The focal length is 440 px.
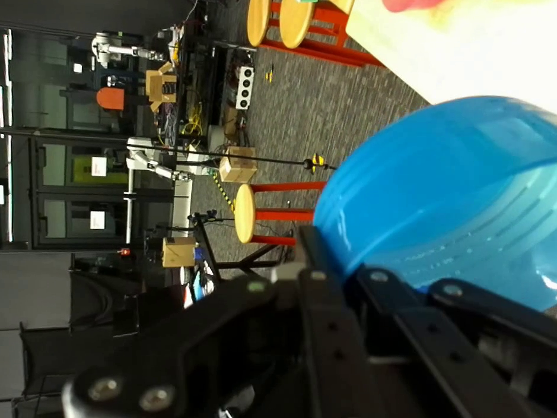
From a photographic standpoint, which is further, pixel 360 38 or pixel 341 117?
pixel 341 117

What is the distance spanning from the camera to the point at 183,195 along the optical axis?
688.3 centimetres

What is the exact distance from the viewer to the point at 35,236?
608.9cm

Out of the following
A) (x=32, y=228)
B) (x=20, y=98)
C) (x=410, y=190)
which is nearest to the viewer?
(x=410, y=190)

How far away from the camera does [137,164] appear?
5.746m

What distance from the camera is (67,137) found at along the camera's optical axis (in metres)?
5.951

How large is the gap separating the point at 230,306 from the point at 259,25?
246.4cm

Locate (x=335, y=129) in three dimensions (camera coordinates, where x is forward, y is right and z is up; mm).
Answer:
(3066, 391, 552)

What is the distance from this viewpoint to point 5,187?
5801 millimetres

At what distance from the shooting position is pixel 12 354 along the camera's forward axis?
6072mm

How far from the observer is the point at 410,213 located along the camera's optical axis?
0.408 ft

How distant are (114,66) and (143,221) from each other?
234.6 centimetres

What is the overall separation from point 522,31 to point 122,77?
20.111ft

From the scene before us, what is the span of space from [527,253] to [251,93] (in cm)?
497.1

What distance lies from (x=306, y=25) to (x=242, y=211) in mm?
1301

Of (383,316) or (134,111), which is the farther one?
(134,111)

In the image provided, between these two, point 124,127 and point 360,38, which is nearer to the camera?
point 360,38

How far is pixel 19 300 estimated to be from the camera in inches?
236.82

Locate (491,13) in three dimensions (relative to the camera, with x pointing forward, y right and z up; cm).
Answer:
(49.8, 23.3, 21.5)

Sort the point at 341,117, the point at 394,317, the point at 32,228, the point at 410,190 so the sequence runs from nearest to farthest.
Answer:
the point at 394,317 → the point at 410,190 → the point at 341,117 → the point at 32,228

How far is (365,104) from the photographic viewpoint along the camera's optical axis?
2694 millimetres

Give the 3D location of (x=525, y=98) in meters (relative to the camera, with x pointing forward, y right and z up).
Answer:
(0.459, 0.248, 0.112)

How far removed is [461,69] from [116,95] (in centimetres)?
603.9
